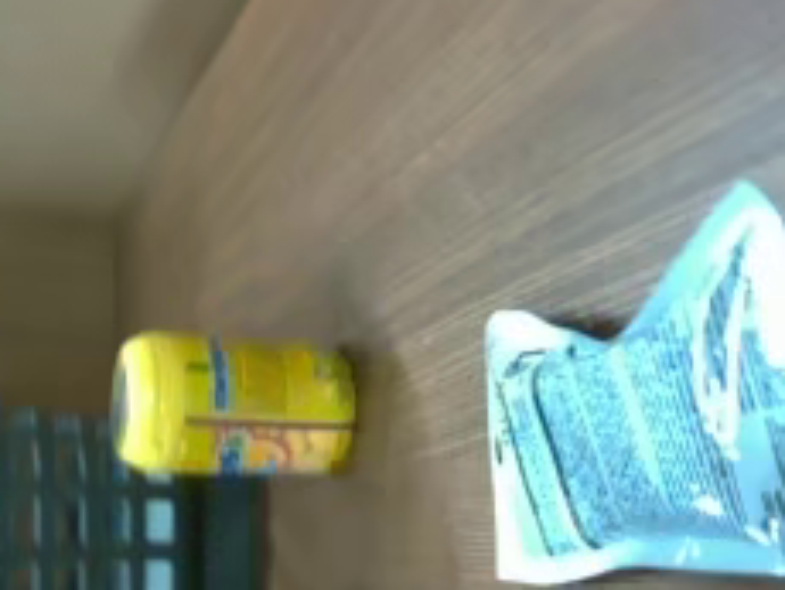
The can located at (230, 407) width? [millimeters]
52 mm.
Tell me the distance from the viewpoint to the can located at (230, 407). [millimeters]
433 mm.
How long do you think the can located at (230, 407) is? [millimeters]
95 mm.
